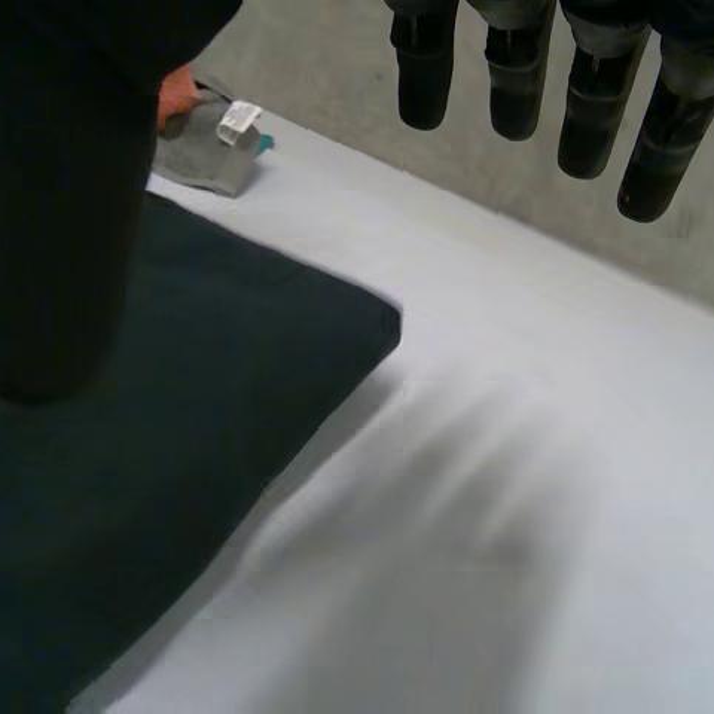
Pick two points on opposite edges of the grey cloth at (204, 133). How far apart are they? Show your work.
Physical size ≈ 7.8 cm
Edge pixels: (168, 120), (256, 153)
Size in pixels = sqrt((256 - 168)^2 + (153 - 120)^2) = 94 px
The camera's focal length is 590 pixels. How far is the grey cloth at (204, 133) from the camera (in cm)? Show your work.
Distance = focal length * physical size / size in pixels = 590 * 7.8 / 94 = 49.0 cm
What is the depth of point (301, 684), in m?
0.162
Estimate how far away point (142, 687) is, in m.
0.150
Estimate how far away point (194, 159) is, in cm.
47.7
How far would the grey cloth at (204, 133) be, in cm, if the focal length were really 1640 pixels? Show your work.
Distance = focal length * physical size / size in pixels = 1640 * 7.8 / 94 = 136.1 cm
